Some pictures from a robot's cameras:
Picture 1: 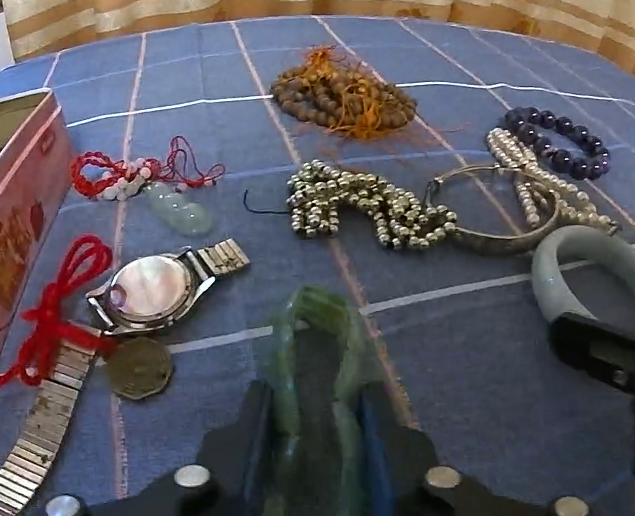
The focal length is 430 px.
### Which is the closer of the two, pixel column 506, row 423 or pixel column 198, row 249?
pixel column 506, row 423

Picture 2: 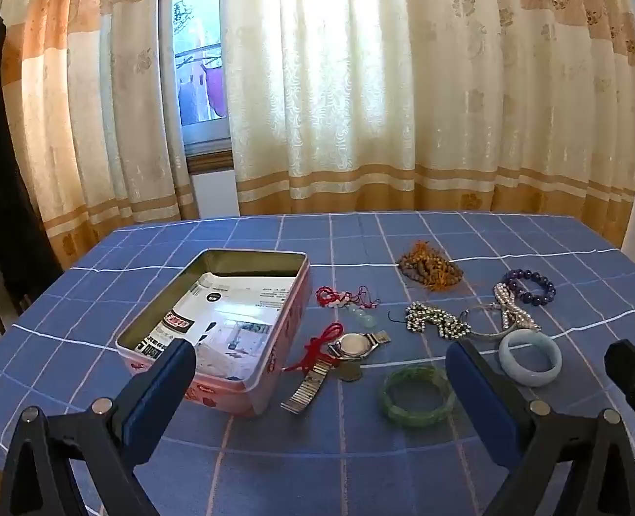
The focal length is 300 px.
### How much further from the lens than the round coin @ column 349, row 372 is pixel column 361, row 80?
51.2 cm

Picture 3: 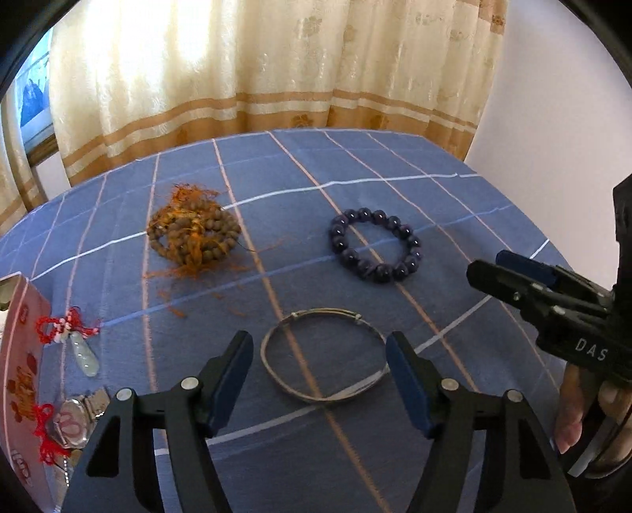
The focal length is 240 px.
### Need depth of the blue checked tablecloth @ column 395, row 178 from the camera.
29.2 cm

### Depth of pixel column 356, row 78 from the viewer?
65.6 cm

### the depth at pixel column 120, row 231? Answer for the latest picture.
17.9 cm

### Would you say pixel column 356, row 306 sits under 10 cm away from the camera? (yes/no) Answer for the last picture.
no

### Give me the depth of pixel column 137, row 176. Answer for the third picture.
24.1 cm

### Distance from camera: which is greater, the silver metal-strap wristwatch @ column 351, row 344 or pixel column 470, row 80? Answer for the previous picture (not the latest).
pixel column 470, row 80

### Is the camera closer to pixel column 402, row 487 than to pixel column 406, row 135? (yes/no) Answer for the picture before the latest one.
yes

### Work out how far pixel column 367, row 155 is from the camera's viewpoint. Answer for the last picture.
32.9 cm

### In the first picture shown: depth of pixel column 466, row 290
16.1 cm

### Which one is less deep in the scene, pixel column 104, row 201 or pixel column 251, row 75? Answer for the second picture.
pixel column 251, row 75

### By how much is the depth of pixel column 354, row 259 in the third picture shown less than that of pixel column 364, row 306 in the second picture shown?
16.5 cm

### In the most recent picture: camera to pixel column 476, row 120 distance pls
100.3 cm

